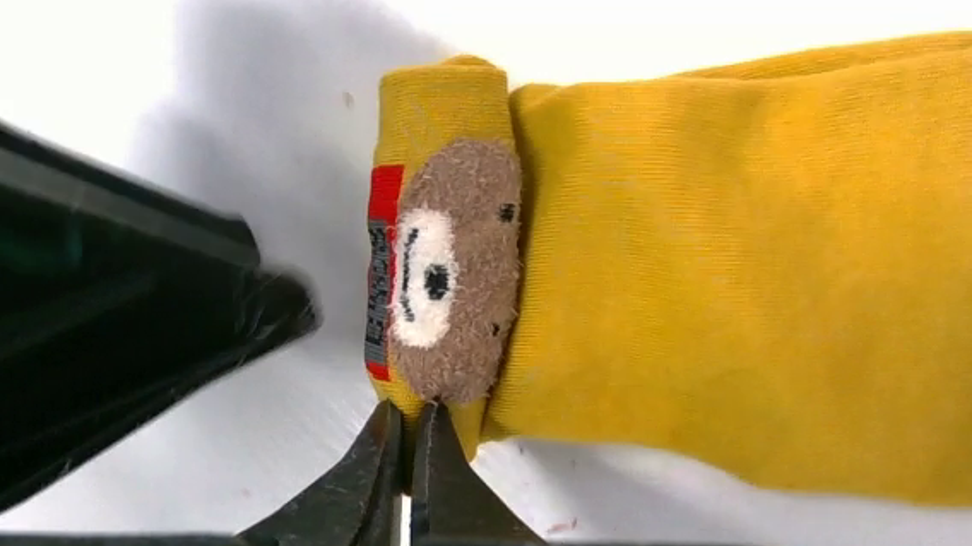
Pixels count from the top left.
Need the left-right offset of the mustard-yellow fabric sock @ (745, 296) wrt the fingertips.
(A) right 62 mm (B) left 62 mm
A
Give me the depth of the mustard-yellow fabric sock @ (745, 296).
(A) 34 mm (B) 18 mm (C) 124 mm (D) 65 mm
C
